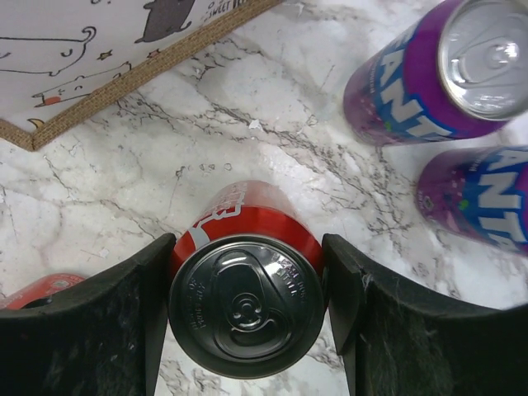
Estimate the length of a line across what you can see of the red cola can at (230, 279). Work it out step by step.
Real size: about 5.0 cm
Opposite edges: (174, 279), (322, 279)
Size in the image = 322 - 174 = 148 px
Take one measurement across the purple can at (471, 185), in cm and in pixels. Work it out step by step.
Real size: about 5.9 cm
Opposite edges: (471, 148), (471, 238)
Size in the image = 238 - 148 = 90 px
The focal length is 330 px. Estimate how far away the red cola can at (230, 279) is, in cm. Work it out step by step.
Distance = focal length * real size / size in the image = 330 * 5.0 / 148 = 11.1 cm
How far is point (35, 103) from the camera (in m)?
0.198
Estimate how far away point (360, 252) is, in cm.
11.6
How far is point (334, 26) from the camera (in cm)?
23.9
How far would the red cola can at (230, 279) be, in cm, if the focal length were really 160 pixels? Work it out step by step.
Distance = focal length * real size / size in the image = 160 * 5.0 / 148 = 5.4 cm
